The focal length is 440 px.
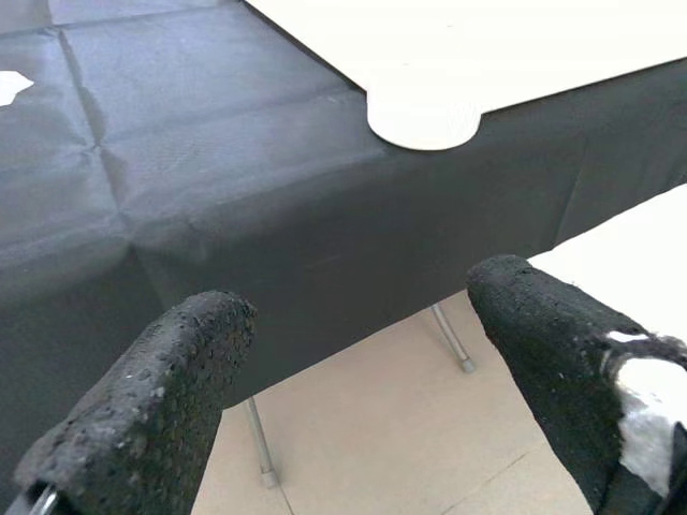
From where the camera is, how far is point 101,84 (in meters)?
0.25

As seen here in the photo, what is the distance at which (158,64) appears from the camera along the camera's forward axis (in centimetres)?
27.3

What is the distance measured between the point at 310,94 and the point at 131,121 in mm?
95

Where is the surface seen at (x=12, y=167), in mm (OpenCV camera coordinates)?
(-148, -43, 192)

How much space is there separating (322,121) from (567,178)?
14.2 cm

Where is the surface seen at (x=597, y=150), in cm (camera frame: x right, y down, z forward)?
(14.3, -6.4, 24.5)

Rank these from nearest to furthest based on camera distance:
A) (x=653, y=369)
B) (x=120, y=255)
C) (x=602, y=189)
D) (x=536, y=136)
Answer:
1. (x=653, y=369)
2. (x=120, y=255)
3. (x=536, y=136)
4. (x=602, y=189)

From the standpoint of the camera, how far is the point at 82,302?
0.16 metres

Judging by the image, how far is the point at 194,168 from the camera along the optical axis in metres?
0.19

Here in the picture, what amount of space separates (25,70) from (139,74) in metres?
0.07

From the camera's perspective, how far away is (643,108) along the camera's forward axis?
9.62 inches

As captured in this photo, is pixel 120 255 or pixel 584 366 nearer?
pixel 584 366

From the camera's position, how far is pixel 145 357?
2.61 inches

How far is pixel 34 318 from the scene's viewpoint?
6.00 inches

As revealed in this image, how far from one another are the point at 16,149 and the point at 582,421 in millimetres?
247

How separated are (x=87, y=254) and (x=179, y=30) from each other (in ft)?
0.75

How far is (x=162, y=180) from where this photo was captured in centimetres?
18.7

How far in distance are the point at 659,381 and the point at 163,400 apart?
0.07 meters

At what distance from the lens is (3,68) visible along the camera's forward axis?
267mm

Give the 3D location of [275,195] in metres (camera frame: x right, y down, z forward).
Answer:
(-0.030, -0.028, 0.182)

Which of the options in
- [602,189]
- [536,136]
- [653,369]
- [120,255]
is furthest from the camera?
[602,189]

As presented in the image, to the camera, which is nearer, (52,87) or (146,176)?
(146,176)

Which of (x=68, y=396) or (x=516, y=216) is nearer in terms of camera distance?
(x=68, y=396)
